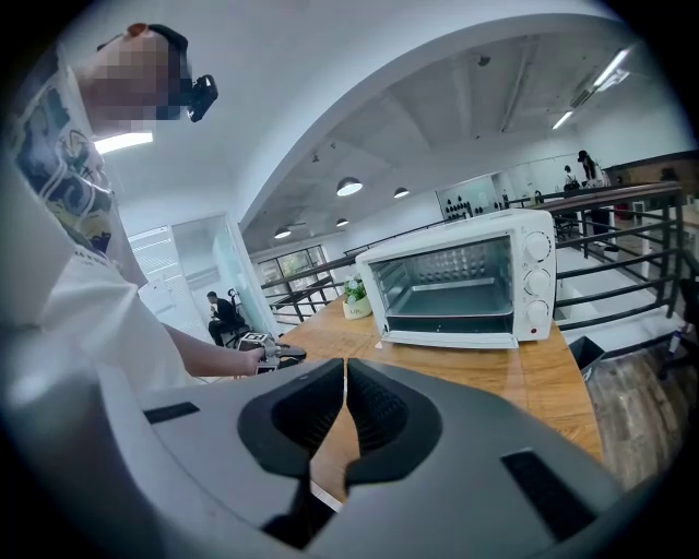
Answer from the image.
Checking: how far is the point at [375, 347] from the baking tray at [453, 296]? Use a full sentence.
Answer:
The Euclidean distance from the point at [375, 347] to the baking tray at [453, 296] measures 27.4 cm.
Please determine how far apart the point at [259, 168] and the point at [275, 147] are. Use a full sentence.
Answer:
distance from the point at [259, 168] to the point at [275, 147] is roughly 44.4 cm
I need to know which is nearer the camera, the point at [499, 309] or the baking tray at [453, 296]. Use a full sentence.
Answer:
Comparing the point at [499, 309] with the baking tray at [453, 296], the nearer to the camera is the point at [499, 309].
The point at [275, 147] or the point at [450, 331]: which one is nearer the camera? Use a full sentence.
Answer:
In this photo, of the point at [275, 147] and the point at [450, 331], the one closer to the camera is the point at [450, 331].
